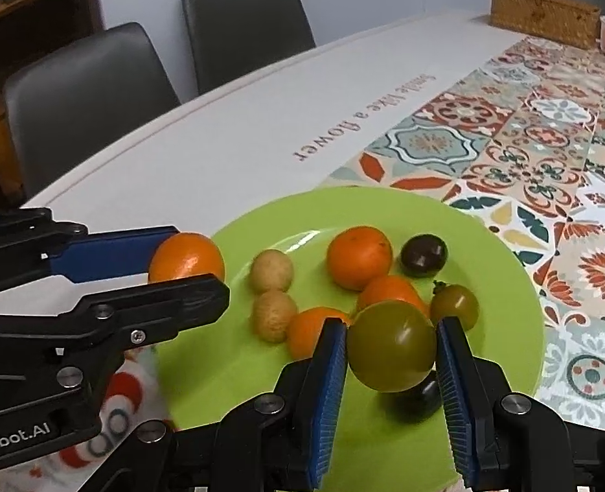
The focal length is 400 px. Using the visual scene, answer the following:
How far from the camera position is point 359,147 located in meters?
0.386

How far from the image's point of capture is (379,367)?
0.368 ft

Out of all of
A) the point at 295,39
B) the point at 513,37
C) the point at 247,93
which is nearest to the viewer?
the point at 247,93

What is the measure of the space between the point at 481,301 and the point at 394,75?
0.425 m

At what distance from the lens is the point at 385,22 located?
151.2 centimetres

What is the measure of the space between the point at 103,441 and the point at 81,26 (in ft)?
3.721

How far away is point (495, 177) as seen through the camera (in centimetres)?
32.0

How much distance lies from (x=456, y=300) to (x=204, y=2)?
102.5cm

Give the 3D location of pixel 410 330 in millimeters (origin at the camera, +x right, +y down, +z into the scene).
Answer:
(31, 25, 111)

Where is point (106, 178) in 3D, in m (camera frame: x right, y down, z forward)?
(-0.230, -0.072, 0.419)

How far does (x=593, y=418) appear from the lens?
0.517 feet

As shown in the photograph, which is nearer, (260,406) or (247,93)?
(260,406)

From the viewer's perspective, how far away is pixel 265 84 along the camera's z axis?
557 mm

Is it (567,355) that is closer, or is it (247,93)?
(567,355)

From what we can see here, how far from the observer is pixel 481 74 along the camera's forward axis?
1.686 feet

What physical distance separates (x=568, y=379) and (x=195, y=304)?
0.195 m

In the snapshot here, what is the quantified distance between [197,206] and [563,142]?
1.246ft

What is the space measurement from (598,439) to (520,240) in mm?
232

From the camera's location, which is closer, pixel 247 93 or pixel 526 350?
pixel 526 350

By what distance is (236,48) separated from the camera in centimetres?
98.2

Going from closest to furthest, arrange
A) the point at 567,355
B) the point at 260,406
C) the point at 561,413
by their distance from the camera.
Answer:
the point at 260,406
the point at 561,413
the point at 567,355

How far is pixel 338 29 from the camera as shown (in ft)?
4.382

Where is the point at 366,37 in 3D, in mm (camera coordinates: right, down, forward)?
(112, -414, 711)
